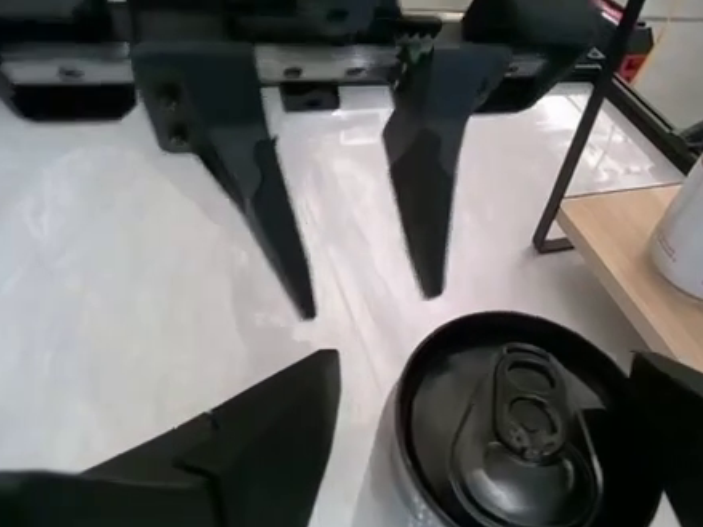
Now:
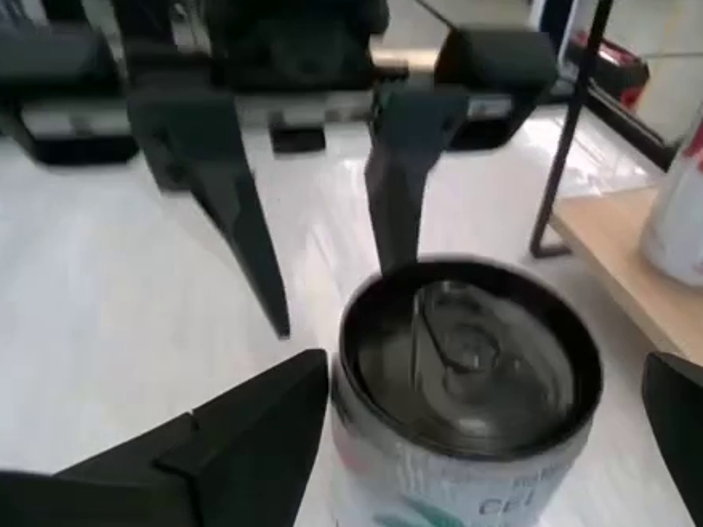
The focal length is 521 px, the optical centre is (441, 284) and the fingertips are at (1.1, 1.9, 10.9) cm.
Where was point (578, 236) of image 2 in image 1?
[585, 235]
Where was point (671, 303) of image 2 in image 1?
[674, 312]
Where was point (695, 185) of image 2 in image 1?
out of view
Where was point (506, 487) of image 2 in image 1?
out of view
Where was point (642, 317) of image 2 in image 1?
[646, 328]
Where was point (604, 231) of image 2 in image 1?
[611, 232]
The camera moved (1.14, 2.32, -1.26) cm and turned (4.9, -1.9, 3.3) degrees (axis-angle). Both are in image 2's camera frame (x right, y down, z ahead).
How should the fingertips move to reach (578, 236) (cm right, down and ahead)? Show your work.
Match in image 1: (585, 235)
Lens distortion: small
With the camera's turn undone = (585, 235) rotated by (-4.9, 1.9, -3.3) degrees = (601, 271)
Shift in y = 271 - 236 = 35 px
Pixels from centre = 271 - 284 = -13 px
Depth = (focal length · move down - pixels from centre · move ahead) / shift = (521 · 2.32 - (-13) · (-1.26)) / 35 = (1208.72 - 16.38) / 35 = 1192.34 / 35 = 34.1 cm
Right of the camera = (x - centre x) · depth / focal length = (578 - 441) · 34.1 / 521 = 9.0 cm
Down from the camera = (y - centre y) · depth / focal length = (236 - 284) · 34.1 / 521 = -3.1 cm
From the fingertips = (right, down, depth) - fingertips = (9.0, -3.1, 34.1) - (1.1, 1.9, 10.9) = (7.9, -5.0, 23.2) cm
Would the fingertips close on that exact spot? no
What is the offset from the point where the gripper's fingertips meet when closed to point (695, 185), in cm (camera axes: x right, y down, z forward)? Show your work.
Match in image 1: out of view, so can't triangulate
Depth ≈ 27.6 cm
Right of the camera ≈ 13.6 cm
Down from the camera ≈ -5.3 cm
From the fingertips = (right, down, depth) - fingertips = (13.6, -5.3, 27.6) - (1.1, 1.9, 10.9) = (12.5, -7.2, 16.7) cm
Would the fingertips close on that exact spot? no
